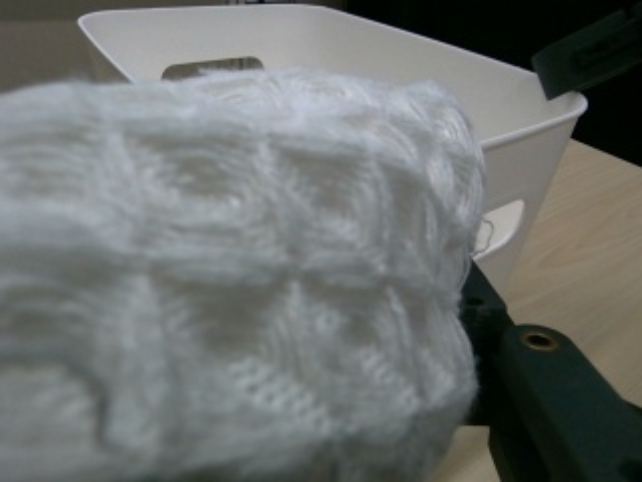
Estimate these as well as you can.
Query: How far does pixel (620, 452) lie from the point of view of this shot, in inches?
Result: 2.0 in
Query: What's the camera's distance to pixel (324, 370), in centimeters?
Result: 5.4 cm
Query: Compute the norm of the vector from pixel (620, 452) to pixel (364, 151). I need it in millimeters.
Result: 50 mm
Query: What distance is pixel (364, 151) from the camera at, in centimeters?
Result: 6.0 cm
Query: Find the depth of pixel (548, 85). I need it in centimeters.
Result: 20.0 cm
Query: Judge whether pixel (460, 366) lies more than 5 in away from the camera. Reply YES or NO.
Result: NO
